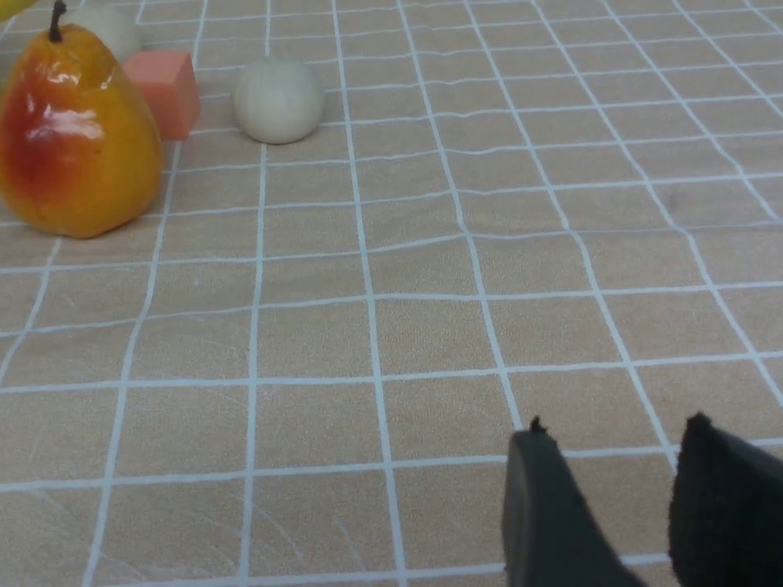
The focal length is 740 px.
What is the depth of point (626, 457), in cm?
25.9
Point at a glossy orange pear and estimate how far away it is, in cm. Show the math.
Location: (70, 145)
Edge pixels: (3, 200), (129, 79)
Size in pixels = sqrt((129 - 3)^2 + (200 - 79)^2) = 175 px
Physical size ≈ 8.0 cm
Distance from the camera = focal length * physical size / size in pixels = 740 * 8.0 / 175 = 33.8 cm
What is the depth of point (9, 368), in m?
0.302
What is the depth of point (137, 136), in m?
0.339
